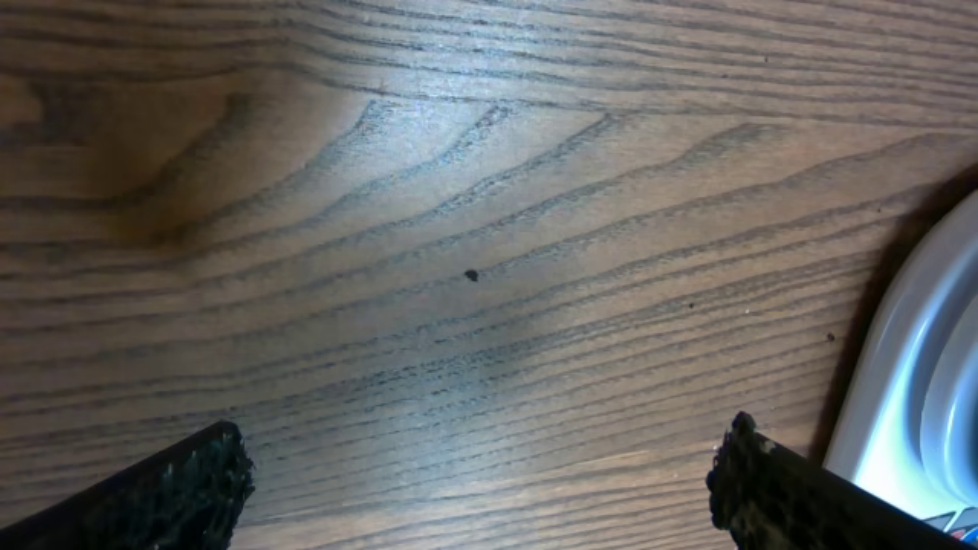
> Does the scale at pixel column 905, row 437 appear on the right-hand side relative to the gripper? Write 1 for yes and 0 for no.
1
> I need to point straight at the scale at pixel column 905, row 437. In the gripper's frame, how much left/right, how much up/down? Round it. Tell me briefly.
It's 16 centimetres to the right and 7 centimetres down.
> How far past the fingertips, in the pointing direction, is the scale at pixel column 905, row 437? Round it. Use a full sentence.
Along the gripper's pointing direction, the scale at pixel column 905, row 437 lies ahead of the fingertips by 8 centimetres.
